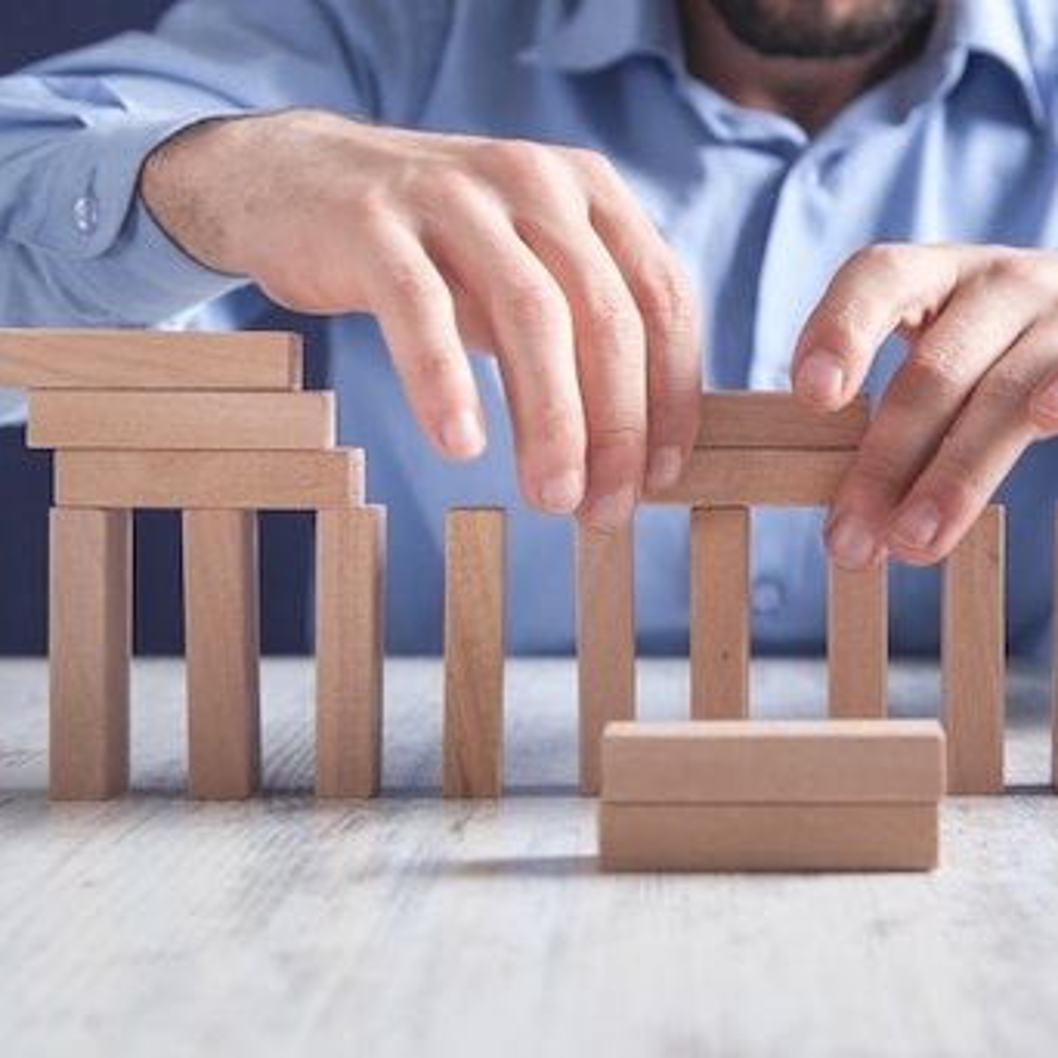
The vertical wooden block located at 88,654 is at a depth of 782 millimetres.
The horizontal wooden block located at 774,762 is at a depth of 685 millimetres.
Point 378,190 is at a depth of 795 millimetres.
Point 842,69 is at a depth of 1226 millimetres.
